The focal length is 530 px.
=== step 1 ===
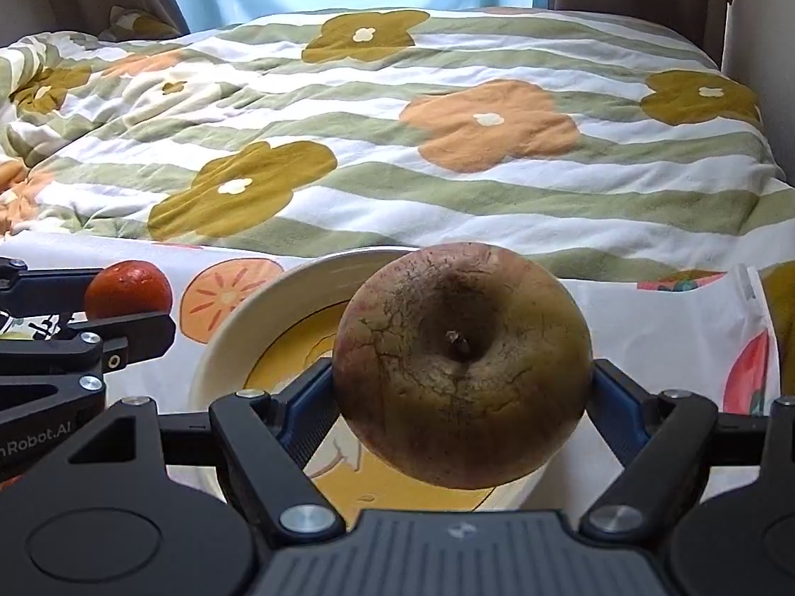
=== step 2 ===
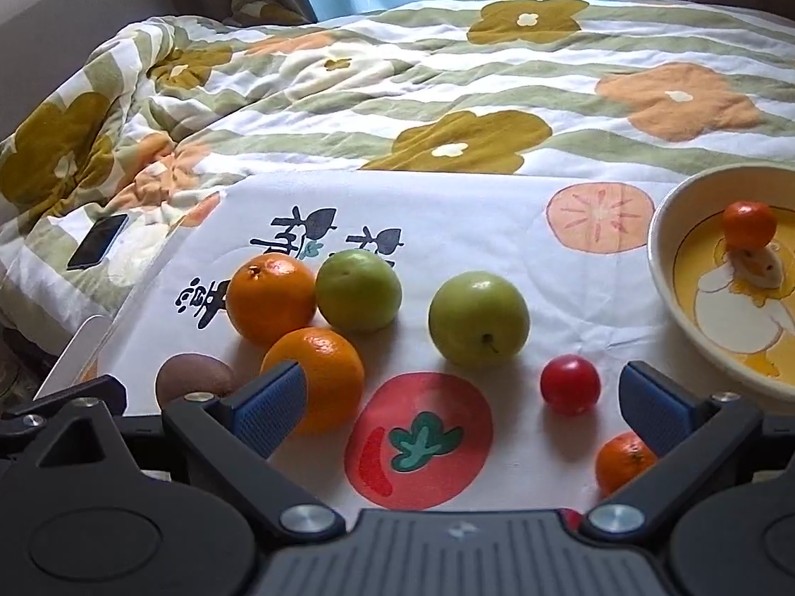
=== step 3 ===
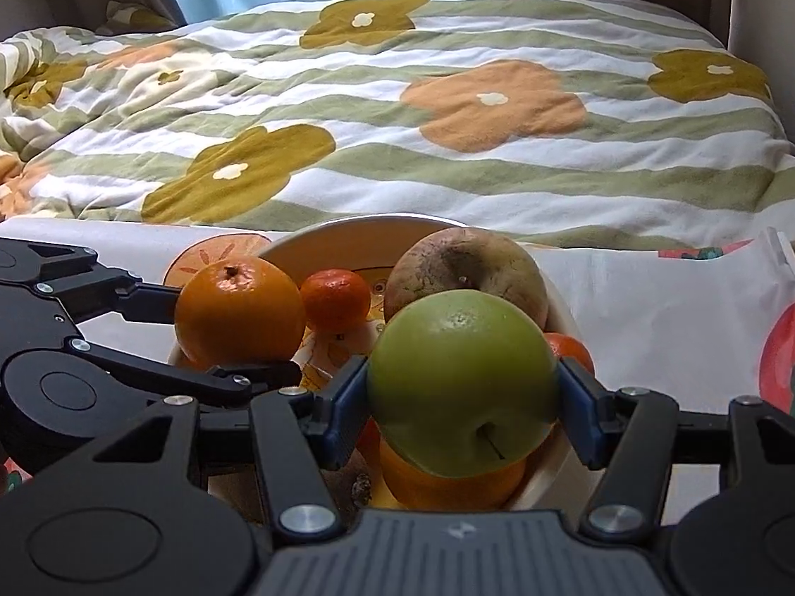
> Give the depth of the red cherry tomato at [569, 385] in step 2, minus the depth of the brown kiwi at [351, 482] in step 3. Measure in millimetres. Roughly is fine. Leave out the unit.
68
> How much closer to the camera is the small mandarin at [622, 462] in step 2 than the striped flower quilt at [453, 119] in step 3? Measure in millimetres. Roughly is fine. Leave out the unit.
549
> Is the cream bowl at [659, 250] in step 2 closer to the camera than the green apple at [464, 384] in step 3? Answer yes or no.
no
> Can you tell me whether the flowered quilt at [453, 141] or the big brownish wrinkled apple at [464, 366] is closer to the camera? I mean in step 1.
big brownish wrinkled apple
